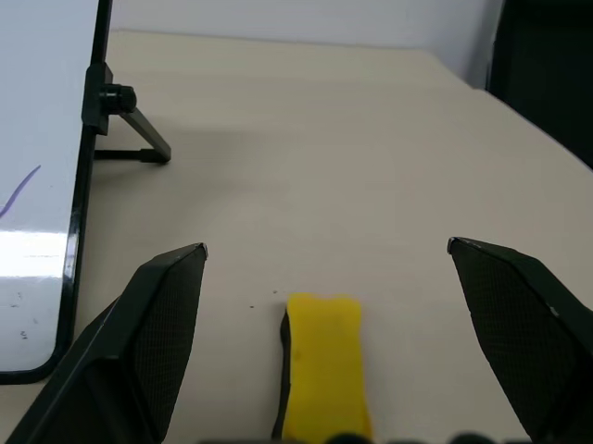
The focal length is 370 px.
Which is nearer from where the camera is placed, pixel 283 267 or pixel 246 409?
pixel 246 409

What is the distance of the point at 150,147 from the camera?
28.3cm

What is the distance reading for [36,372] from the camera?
0.15 meters

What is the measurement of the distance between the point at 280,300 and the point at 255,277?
0.067ft

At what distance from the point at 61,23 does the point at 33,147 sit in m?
0.07

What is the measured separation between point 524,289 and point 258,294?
0.14 metres

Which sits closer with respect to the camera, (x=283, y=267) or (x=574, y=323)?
(x=574, y=323)

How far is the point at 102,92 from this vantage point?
168 millimetres

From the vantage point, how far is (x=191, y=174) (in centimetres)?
26.8

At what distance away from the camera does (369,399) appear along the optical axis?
0.521 feet

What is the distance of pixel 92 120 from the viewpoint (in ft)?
0.54

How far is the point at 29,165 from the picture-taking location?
0.539 feet

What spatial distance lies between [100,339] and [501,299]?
0.08m

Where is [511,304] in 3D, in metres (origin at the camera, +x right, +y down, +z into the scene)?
(0.046, 0.017, 0.075)

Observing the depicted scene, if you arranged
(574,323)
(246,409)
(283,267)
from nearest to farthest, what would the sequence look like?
(574,323) → (246,409) → (283,267)

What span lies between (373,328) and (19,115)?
7.77 inches

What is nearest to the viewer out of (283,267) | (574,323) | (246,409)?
(574,323)

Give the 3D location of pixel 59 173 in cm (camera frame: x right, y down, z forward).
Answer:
(-10.5, -2.2, 16.4)

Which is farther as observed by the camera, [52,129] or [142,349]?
[52,129]

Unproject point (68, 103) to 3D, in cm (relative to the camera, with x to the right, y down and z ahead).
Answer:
(-10.6, -5.6, 17.0)

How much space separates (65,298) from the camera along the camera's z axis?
153mm

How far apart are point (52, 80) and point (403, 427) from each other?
0.730ft

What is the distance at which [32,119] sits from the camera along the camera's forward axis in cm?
16.8
